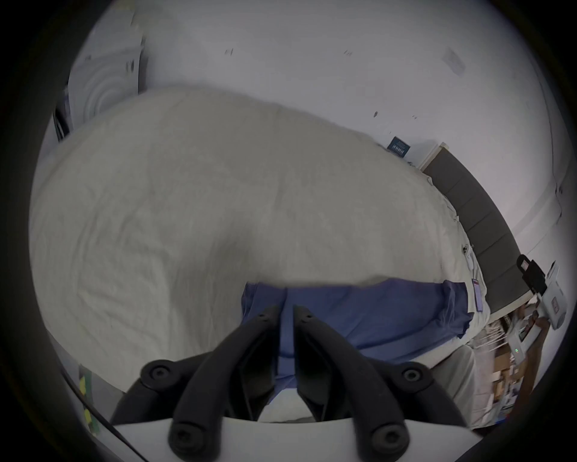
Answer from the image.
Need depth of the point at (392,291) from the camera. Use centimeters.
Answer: Approximately 27.0cm.
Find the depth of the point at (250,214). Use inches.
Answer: The depth is 10.6in.
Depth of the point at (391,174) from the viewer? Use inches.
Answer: I'd say 24.6in.
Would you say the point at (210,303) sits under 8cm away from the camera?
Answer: no
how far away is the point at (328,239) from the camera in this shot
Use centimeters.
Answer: It's roughly 29.5cm from the lens.
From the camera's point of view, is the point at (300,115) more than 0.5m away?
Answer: yes
